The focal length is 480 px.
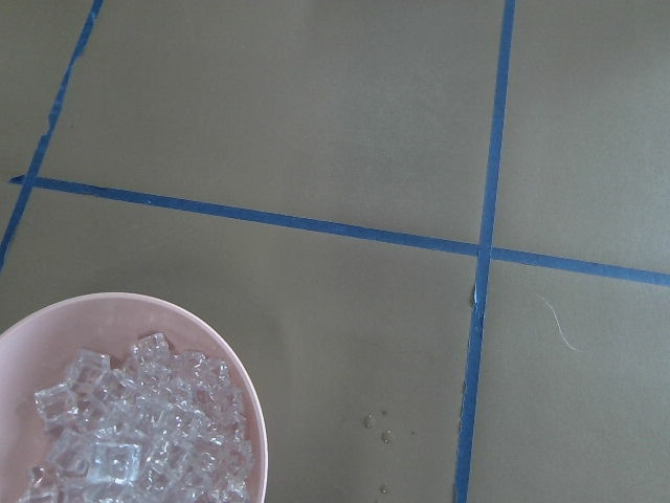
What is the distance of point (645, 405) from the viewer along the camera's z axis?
36.5 centimetres

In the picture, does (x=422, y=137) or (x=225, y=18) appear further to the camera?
(x=225, y=18)

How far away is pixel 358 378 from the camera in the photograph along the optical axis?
37.7cm

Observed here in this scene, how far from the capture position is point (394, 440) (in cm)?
36.4

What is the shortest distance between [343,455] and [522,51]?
1.278 feet

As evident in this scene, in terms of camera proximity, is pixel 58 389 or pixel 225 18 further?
pixel 225 18

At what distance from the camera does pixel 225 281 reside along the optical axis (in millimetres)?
402

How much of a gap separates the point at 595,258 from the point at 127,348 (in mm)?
375

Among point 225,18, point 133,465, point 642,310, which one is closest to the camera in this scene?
point 133,465

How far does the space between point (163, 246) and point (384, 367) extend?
21.0cm

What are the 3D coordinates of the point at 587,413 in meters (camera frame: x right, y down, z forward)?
(0.190, 0.123, 0.365)

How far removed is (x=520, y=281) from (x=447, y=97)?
178mm

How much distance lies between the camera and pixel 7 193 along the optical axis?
431 mm

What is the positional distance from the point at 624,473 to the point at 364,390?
0.650 feet

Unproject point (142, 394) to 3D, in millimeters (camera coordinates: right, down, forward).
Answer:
(-136, 101, 339)

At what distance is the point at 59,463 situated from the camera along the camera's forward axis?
1.074 feet

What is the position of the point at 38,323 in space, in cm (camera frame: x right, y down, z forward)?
(-19.0, 4.7, 30.8)

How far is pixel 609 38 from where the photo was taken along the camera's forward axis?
0.454 metres

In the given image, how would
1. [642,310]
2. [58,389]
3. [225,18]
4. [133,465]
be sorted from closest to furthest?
1. [133,465]
2. [58,389]
3. [642,310]
4. [225,18]

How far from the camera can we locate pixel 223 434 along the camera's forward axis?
337 mm

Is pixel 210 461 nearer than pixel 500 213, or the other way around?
pixel 210 461

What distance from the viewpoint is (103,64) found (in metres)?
0.465

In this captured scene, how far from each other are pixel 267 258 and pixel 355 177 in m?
0.104
